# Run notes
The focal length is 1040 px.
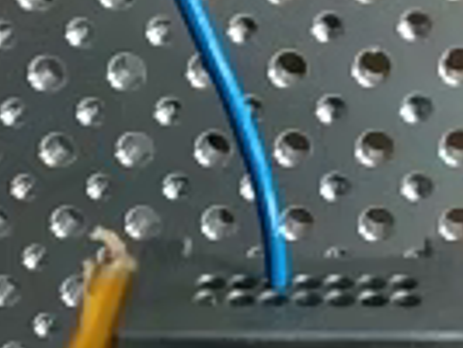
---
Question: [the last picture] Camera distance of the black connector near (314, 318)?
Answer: About 112 mm.

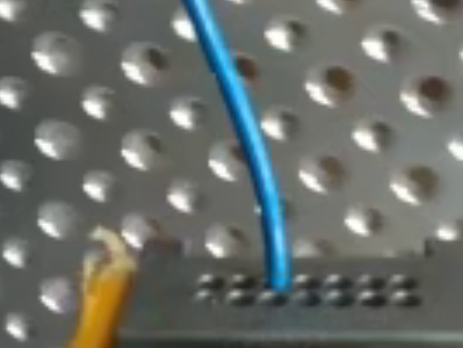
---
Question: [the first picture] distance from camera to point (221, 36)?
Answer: About 247 mm.

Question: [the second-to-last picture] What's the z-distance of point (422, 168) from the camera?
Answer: About 249 mm.

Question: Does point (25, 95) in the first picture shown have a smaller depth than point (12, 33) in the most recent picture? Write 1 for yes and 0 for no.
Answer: 0

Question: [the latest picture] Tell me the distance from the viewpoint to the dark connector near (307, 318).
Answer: About 113 mm.

